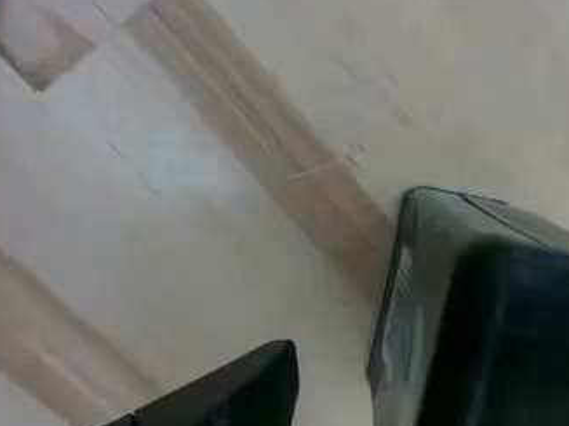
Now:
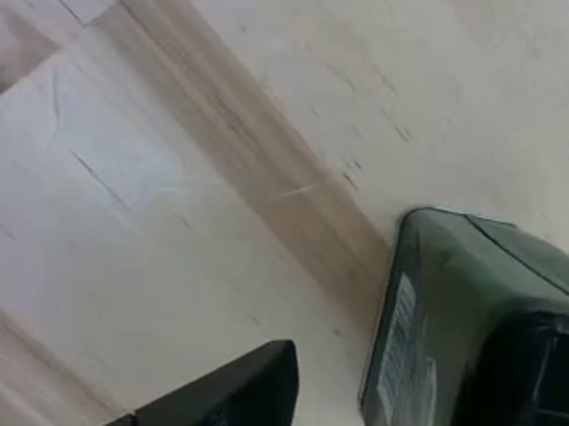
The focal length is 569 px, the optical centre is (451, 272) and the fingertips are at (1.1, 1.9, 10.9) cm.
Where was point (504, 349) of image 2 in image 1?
[470, 282]
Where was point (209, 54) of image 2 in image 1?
[226, 49]
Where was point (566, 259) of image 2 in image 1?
[549, 225]
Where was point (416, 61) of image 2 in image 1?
[413, 52]
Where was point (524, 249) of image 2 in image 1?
[510, 216]
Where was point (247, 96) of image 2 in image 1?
[260, 87]
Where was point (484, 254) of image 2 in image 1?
[466, 215]
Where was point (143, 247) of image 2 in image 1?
[172, 229]
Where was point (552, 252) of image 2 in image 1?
[538, 220]
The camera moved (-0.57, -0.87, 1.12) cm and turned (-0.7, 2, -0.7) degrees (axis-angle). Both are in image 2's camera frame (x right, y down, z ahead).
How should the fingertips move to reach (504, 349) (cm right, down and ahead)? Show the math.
In image 1: (470, 282)
Lens distortion: small
Without the rotation = (470, 282) rotated by (0.7, -2, 0.7) degrees = (450, 275)
Disparity in y = 275 - 349 = -74 px
Pixels from centre = 275 - 272 = 3 px
Depth = (focal length · move down - pixels from centre · move ahead) / disparity = (569 · (-0.87) - 3 · 1.12) / (-74) = (-495.03 - 3.36) / (-74) = -498.39 / (-74) = 6.7 cm
Right of the camera = (x - centre x) · depth / focal length = (504 - 451) · 6.7 / 569 = 0.6 cm
Down from the camera = (y - centre y) · depth / focal length = (349 - 272) · 6.7 / 569 = 0.9 cm
From the fingertips = (right, down, depth) - fingertips = (0.6, 0.9, 6.7) - (1.1, 1.9, 10.9) = (-0.5, -1.0, -4.2) cm
Between the fingers? no
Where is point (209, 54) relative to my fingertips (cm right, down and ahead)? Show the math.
In image 1: (226, 49)
Lens distortion: small
Without the rotation = (226, 49) rotated by (0.7, -2, 0.7) degrees = (204, 35)
Disparity in y = 35 - 54 = -19 px
Pixels from centre = 35 - 272 = -237 px
Depth = (focal length · move down - pixels from centre · move ahead) / disparity = (569 · (-0.87) - (-237) · 1.12) / (-19) = (-495.03 - (-265.44)) / (-19) = -229.59 / (-19) = 12.1 cm
Right of the camera = (x - centre x) · depth / focal length = (209 - 451) · 12.1 / 569 = -5.1 cm
Down from the camera = (y - centre y) · depth / focal length = (54 - 272) · 12.1 / 569 = -4.6 cm
From the fingertips = (right, down, depth) - fingertips = (-5.1, -4.6, 12.1) - (1.1, 1.9, 10.9) = (-6.2, -6.5, 1.2) cm
Between the fingers? no
